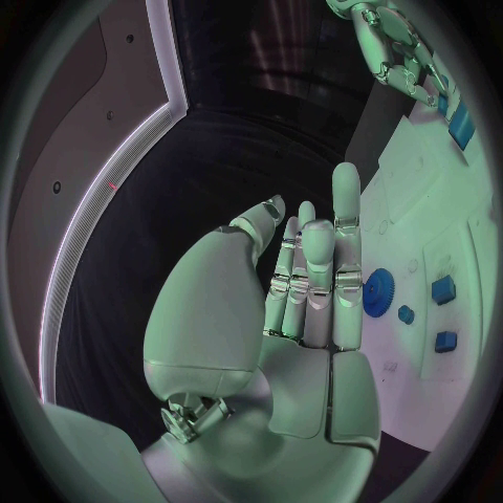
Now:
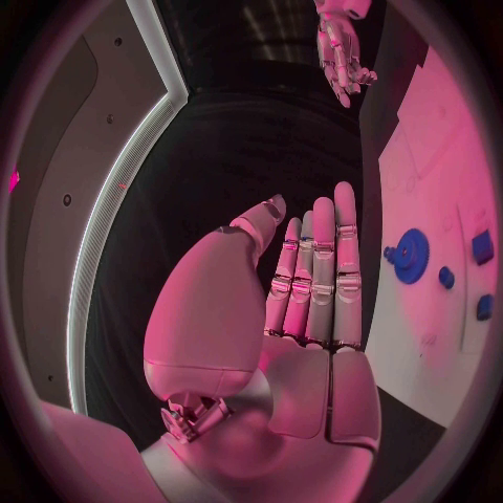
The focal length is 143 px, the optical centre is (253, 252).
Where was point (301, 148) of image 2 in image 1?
[288, 178]
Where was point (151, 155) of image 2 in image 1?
[144, 160]
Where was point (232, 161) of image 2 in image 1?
[222, 182]
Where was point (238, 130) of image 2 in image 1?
[231, 152]
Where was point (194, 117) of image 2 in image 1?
[190, 132]
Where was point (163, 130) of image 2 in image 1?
[159, 138]
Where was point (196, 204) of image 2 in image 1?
[183, 219]
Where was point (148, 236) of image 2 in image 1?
[132, 242]
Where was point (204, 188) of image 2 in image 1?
[193, 204]
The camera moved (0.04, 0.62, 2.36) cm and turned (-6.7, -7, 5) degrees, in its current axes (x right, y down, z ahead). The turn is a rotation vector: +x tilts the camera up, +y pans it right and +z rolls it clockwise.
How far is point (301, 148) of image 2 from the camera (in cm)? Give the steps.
In image 1: (288, 178)
Lens distortion: too large to triangulate
Estimated depth ≈ 70.8 cm
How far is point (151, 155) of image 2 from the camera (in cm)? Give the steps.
In image 1: (144, 160)
Lens distortion: too large to triangulate
Estimated depth ≈ 99.3 cm
